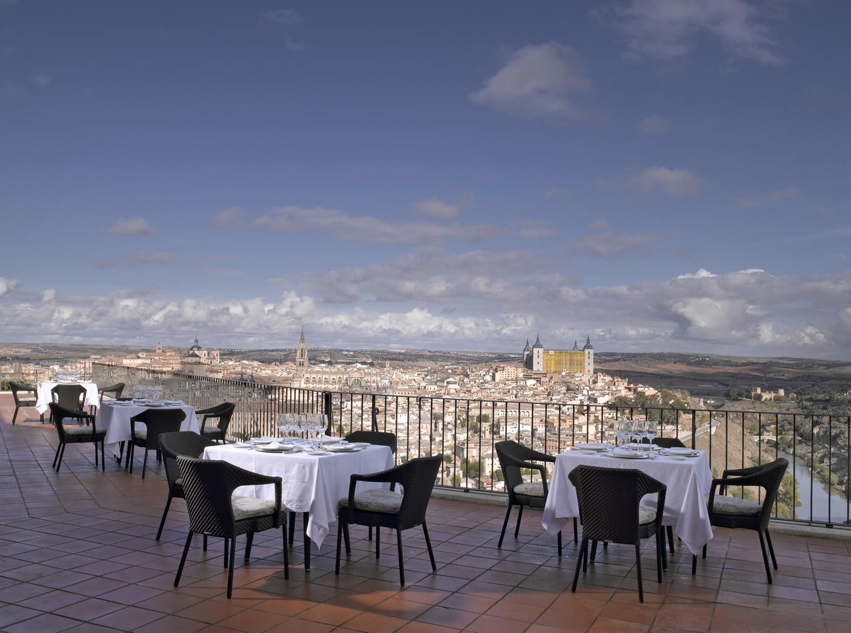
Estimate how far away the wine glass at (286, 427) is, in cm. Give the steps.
Edges: (284, 413), (284, 441)
Real size ≈ 21.5 cm
Apparent size = 441 - 413 = 28 px
Focal length ≈ 650 px
Depth = focal length × real size / apparent size = 650 × 21.5 / 28 = 499.1 cm
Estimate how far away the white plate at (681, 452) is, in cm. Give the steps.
Edges: (662, 450), (700, 453)
Real size ≈ 28.3 cm
Apparent size = √((700 - 662)² + (453 - 450)²) = 38 px
Depth = focal length × real size / apparent size = 650 × 28.3 / 38 = 484.1 cm
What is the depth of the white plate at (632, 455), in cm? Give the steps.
Edges: (610, 454), (649, 456)
Real size ≈ 28.4 cm
Apparent size = √((649 - 610)² + (456 - 454)²) = 39 px
Depth = focal length × real size / apparent size = 650 × 28.4 / 39 = 473.3 cm
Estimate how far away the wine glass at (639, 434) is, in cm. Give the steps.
Edges: (639, 419), (639, 449)
Real size ≈ 23.9 cm
Apparent size = 449 - 419 = 30 px
Depth = focal length × real size / apparent size = 650 × 23.9 / 30 = 517.8 cm
